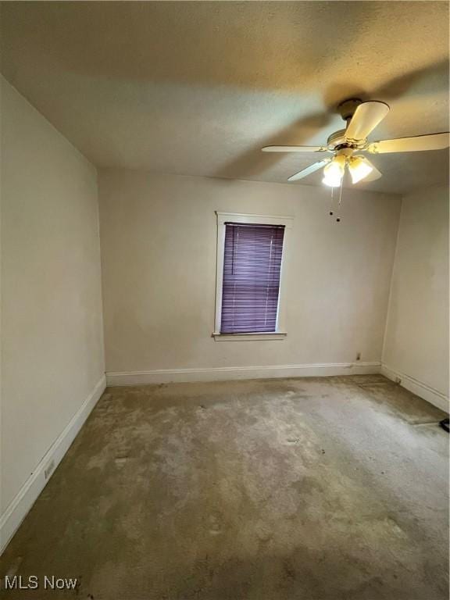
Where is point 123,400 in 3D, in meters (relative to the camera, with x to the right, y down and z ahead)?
(-1.12, 1.11, 2.78)

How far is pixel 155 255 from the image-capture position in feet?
9.55

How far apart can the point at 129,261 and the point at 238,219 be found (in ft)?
4.47

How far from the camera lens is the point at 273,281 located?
323 centimetres

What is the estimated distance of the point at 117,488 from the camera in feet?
5.63

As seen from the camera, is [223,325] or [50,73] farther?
[223,325]

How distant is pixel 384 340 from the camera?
11.8ft

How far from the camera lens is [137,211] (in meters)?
2.80

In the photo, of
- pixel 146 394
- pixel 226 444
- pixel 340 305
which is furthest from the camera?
pixel 340 305

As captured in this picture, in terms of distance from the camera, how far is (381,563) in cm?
135

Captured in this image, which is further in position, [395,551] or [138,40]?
[395,551]

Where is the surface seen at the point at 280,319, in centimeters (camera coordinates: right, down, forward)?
(73, 26, 332)

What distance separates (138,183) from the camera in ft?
9.07

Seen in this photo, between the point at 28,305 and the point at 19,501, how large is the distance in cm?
114

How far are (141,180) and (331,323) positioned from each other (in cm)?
298

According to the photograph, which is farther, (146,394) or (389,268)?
(389,268)

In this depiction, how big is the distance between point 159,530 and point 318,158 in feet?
9.79

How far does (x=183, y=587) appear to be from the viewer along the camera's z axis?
47.9 inches

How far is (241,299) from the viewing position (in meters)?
3.20

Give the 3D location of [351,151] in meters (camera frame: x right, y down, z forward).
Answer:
(0.78, -0.91, 1.55)

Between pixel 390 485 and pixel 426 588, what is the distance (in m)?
0.62

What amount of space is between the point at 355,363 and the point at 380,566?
2528 mm

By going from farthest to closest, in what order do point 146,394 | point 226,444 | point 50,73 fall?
point 146,394
point 226,444
point 50,73
